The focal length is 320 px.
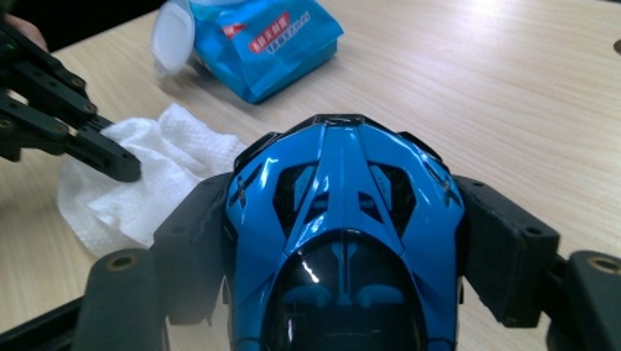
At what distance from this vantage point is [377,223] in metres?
0.07

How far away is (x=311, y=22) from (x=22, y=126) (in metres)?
0.22

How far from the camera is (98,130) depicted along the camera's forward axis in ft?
0.63

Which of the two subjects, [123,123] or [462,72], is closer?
[123,123]

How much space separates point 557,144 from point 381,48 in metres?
0.18

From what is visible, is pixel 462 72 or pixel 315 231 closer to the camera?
pixel 315 231

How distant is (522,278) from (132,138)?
0.669ft

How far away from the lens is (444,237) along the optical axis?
71 mm

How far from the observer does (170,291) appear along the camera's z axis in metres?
0.07

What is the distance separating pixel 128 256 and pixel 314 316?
4.0cm

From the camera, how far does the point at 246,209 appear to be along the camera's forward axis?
7.2 centimetres

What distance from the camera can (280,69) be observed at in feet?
0.93

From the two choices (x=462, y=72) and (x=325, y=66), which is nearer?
(x=462, y=72)

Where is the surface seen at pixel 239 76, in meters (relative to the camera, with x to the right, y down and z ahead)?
(-0.061, -0.085, 0.276)

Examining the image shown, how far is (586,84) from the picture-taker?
10.14 inches

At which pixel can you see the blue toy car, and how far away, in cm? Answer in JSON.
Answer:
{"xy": [344, 220], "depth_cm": 6.9}

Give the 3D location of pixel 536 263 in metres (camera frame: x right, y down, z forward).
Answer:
(0.047, 0.018, 0.065)

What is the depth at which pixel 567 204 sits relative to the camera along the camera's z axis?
0.19 m
